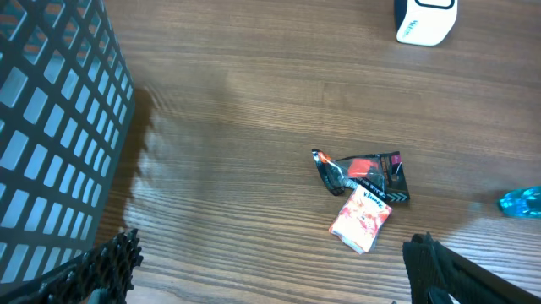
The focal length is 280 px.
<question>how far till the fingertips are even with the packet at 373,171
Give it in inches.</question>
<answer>10.3 inches</answer>
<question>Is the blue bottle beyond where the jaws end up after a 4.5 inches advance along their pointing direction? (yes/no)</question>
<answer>yes</answer>
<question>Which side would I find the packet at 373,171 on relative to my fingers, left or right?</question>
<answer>right</answer>
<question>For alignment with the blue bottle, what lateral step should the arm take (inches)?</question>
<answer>right 13.4 inches</answer>
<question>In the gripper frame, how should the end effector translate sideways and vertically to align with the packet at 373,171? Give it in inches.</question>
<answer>right 5.6 inches and down 4.7 inches</answer>
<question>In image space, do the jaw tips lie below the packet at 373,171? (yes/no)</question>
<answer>yes</answer>
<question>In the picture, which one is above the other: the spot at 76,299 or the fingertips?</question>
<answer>the fingertips</answer>
